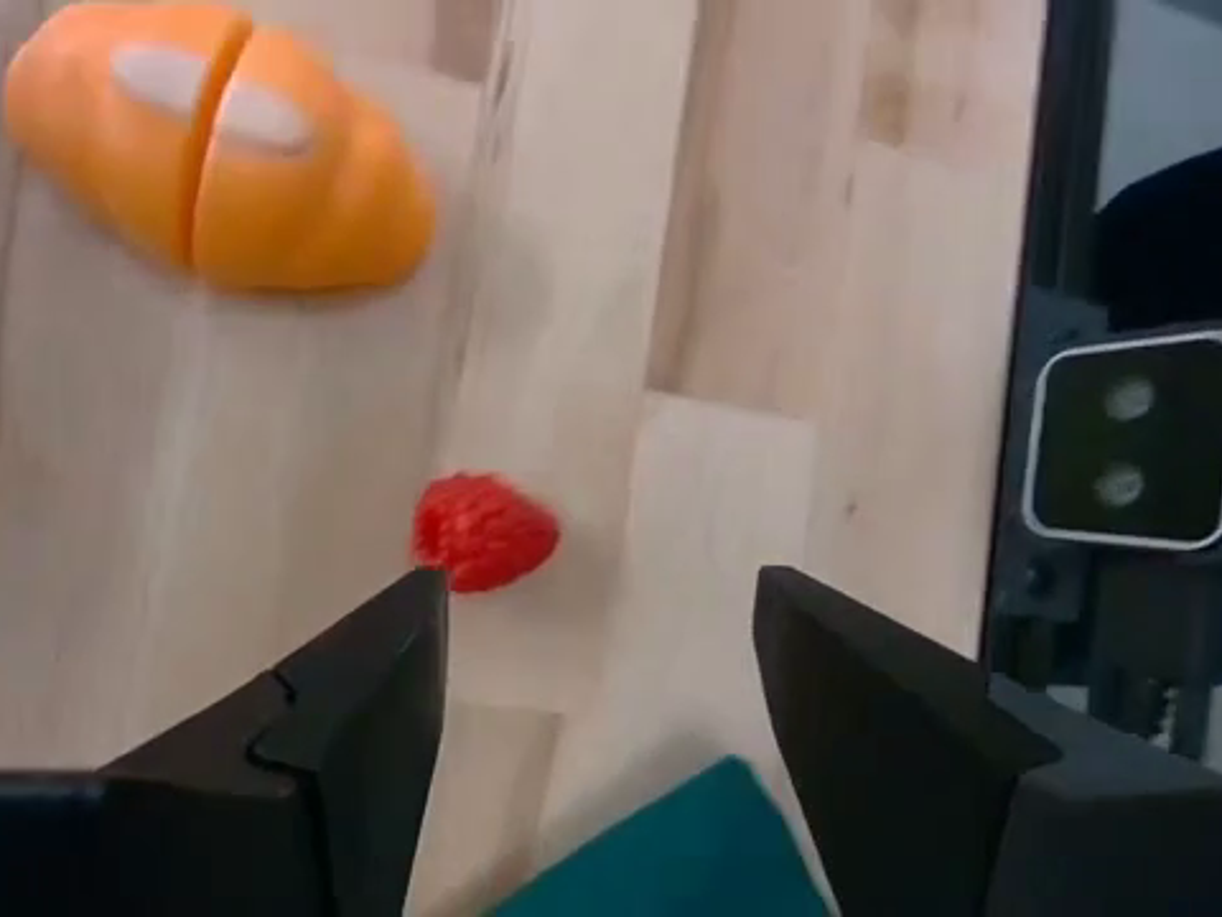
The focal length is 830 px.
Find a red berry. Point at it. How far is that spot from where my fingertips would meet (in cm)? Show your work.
Where the fingertips would meet: at (619, 610), depth ≈ 11.0 cm
Red berry: at (482, 533), depth ≈ 15.0 cm
Ahead = object depth - fingertip depth = 15.0 - 11.0 = 4.0 cm
Right of the fingertips ≈ -2.1 cm
Down from the fingertips ≈ -0.7 cm
Straight-line distance = sqrt(ahead^2 + right^2 + down^2) = sqrt(4.0^2 + (-2.1)^2 + (-0.7)^2) = 4.6 cm
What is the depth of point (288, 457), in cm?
16.0
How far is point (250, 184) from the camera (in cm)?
13.0
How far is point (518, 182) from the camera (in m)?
0.174
